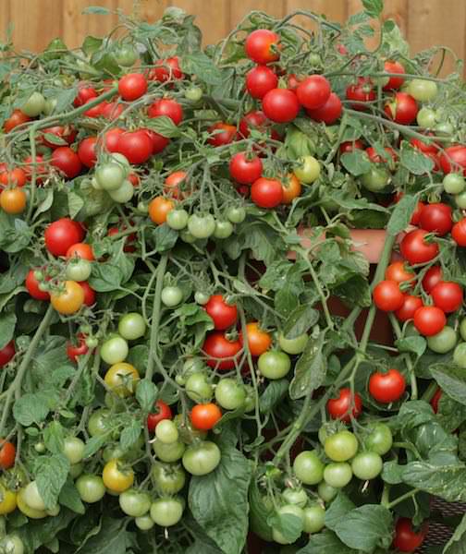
Query: Find the distance between the cherry tomato at [418, 247] and the camera. Reply in plain English.
Result: It's 109.9 cm away.
Query: Please verify whether the lens is less than 200 cm from the ripe red tomato at [63, 235].
Result: yes
Query: I want to know how far the spot at pixel [176, 380] is from the camera. Reply in plain English.
Result: 107.9 cm, roughly.
